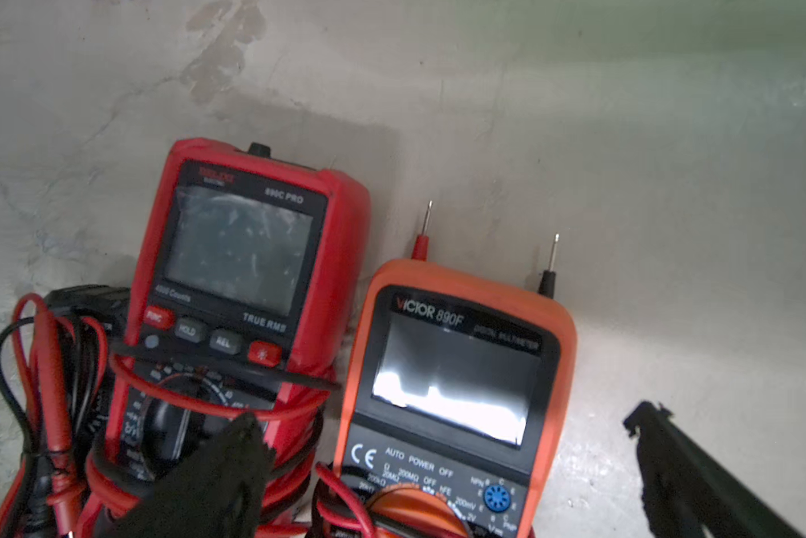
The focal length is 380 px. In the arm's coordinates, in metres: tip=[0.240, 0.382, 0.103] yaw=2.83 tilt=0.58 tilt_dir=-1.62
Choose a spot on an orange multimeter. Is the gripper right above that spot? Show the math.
Orange multimeter: pixel (459, 371)
Going straight down, the gripper lands at: (471, 380)
Error right in the picture ≈ -0.004 m
Error up in the picture ≈ 0.003 m
Picture right, in the arm's axes = (cos(yaw), sin(yaw)) = (cos(2.83), sin(2.83)) = (-0.952, 0.307)
Picture up, in the arm's axes = (-sin(yaw), cos(yaw)) = (-0.307, -0.952)
Move = error right × picture right + error up × picture up = -0.004 × (-0.952, 0.307) + 0.003 × (-0.307, -0.952) = (0.003, -0.004) m
New position = tip + move = (0.240, 0.382) + (0.003, -0.004) = (0.243, 0.378) m
Length of the move = √(0.003² + (-0.004)²) = 0.005 m
Lined up (within 0.02 m)? 0.005 < 0.02, so yes
